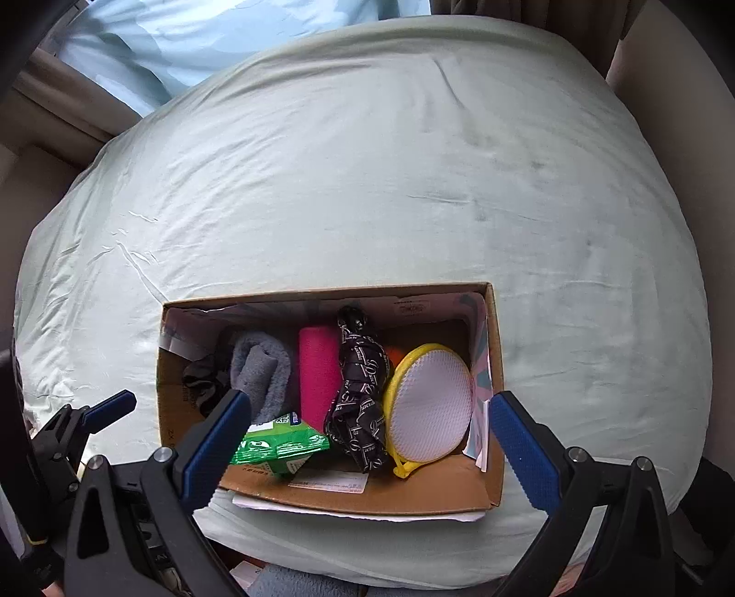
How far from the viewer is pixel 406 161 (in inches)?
12.20

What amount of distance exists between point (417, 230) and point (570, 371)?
228 mm

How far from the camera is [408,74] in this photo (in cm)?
33.7

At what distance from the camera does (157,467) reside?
6.0 cm

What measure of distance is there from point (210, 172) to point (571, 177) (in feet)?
1.800

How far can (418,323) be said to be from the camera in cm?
25.9

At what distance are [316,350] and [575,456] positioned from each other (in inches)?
7.77

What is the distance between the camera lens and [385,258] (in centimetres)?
29.6

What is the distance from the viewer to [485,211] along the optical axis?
0.281 meters

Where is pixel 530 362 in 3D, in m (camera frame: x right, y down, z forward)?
(0.166, 0.050, 0.246)

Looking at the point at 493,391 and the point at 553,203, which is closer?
the point at 493,391

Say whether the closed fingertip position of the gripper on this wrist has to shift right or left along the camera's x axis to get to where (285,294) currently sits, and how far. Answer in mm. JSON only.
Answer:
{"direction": "left", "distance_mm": 65}

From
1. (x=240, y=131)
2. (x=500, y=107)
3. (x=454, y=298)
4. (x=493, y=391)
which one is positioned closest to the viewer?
(x=493, y=391)

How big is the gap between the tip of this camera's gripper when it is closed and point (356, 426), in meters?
0.069

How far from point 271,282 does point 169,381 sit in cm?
16.6

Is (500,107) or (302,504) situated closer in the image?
(302,504)

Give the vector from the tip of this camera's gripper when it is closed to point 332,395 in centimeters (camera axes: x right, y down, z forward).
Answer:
(-2.9, 3.0, 8.9)

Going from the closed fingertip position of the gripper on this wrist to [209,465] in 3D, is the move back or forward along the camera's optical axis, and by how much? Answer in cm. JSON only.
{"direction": "back", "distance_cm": 5.6}

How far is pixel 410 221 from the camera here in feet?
0.973

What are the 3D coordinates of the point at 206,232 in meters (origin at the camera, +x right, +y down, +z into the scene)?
(-0.236, -0.118, 0.355)

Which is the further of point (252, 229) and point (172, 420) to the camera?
point (252, 229)

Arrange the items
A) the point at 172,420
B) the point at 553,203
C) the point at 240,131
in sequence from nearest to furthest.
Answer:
the point at 172,420 < the point at 553,203 < the point at 240,131

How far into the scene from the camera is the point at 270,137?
1.193 feet

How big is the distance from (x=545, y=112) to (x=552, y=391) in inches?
15.72

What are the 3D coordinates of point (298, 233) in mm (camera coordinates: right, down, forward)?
(-81, -95, 322)

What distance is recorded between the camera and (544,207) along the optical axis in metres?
0.266

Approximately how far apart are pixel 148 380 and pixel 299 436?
333 millimetres
